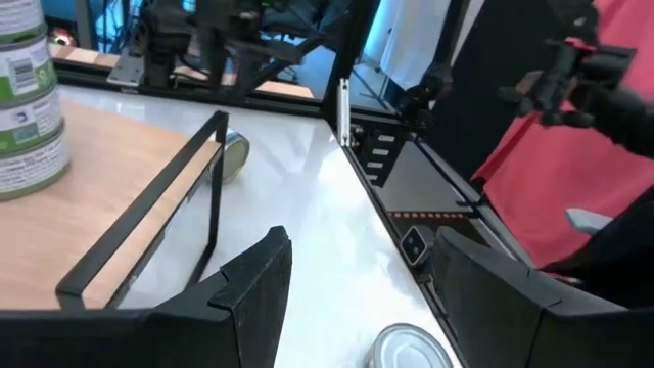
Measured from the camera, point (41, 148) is 0.198 meters away.
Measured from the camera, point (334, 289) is 0.417 meters away.
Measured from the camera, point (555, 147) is 1.816 meters away.
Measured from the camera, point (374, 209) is 0.578 meters away.
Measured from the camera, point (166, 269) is 0.371 meters away.
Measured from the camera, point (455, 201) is 2.321 meters away.
